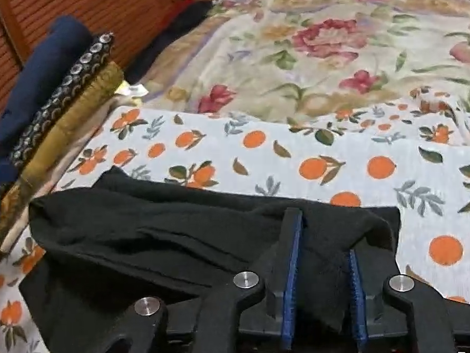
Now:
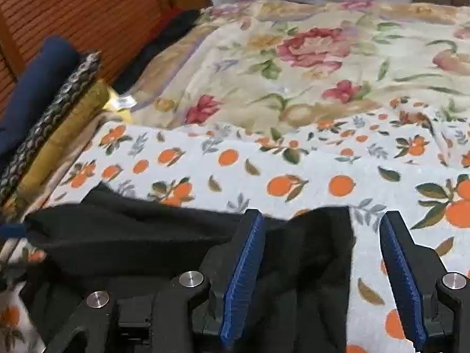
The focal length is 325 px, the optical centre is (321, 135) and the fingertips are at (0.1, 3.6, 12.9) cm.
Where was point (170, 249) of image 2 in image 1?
[195, 236]
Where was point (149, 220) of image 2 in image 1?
[168, 204]
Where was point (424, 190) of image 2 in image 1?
[468, 171]
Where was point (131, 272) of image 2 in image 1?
[149, 259]
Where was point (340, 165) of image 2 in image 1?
[378, 146]
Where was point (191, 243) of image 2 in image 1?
[218, 230]
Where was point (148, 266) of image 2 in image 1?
[169, 253]
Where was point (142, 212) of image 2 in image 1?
[160, 195]
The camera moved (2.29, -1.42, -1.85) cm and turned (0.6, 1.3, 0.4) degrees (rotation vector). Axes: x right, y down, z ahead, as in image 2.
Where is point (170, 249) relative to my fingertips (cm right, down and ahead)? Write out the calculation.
Match in image 1: (195, 236)
Lens distortion: too large to triangulate
Depth by eye ≈ 18.6 cm
Right of the camera ≈ -9.8 cm
Down from the camera ≈ 7.4 cm
From the fingertips = (right, down, depth) − fingertips = (-9.8, 7.4, 18.6) − (0.1, 3.6, 12.9) = (-9.9, 3.8, 5.7) cm
Would the fingertips close on that exact spot? no
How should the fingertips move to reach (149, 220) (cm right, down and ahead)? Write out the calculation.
Match in image 1: (168, 204)
Lens distortion: too large to triangulate
Depth by eye ≈ 21.8 cm
Right of the camera ≈ -13.1 cm
Down from the camera ≈ 6.6 cm
From the fingertips = (right, down, depth) − fingertips = (-13.1, 6.6, 21.8) − (0.1, 3.6, 12.9) = (-13.2, 3.0, 8.9) cm
Would the fingertips close on that exact spot? no
